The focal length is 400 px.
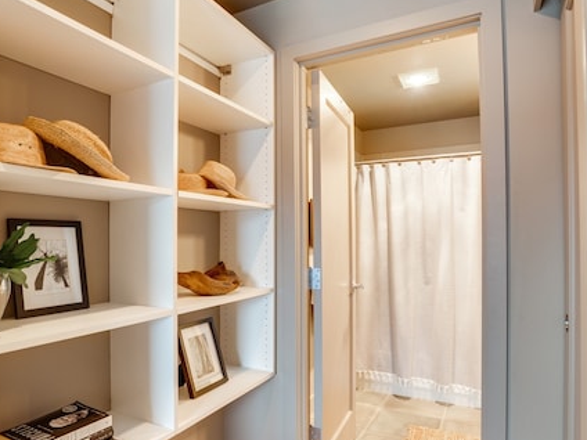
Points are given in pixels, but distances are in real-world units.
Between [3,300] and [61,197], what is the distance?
427mm

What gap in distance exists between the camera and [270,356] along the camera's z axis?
179 centimetres

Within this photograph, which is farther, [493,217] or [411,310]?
[411,310]

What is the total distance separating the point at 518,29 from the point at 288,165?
3.19ft

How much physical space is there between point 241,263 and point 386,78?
1.82 m

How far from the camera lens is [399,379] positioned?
318 cm

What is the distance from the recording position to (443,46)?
248 cm

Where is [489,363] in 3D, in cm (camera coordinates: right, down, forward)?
(70, 52, 145)

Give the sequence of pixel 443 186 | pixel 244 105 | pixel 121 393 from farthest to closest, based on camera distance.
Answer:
1. pixel 443 186
2. pixel 244 105
3. pixel 121 393

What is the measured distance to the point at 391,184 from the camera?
3325mm

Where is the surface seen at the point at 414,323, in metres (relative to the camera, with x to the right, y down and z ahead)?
(0.96, 0.83, 3.18)

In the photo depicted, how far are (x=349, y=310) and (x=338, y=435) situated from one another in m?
0.68

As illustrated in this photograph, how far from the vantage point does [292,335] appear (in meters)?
1.77

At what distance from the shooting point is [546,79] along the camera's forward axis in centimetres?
144

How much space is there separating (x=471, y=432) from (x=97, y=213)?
8.60ft

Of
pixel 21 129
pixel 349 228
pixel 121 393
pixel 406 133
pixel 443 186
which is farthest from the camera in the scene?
pixel 406 133

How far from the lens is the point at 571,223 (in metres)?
1.32

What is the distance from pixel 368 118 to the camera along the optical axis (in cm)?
378

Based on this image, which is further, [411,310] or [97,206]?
[411,310]

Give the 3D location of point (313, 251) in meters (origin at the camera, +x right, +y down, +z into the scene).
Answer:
(0.09, 0.15, 1.89)

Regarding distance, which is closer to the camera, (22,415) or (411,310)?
(22,415)

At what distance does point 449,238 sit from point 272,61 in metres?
2.02

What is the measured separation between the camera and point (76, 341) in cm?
122
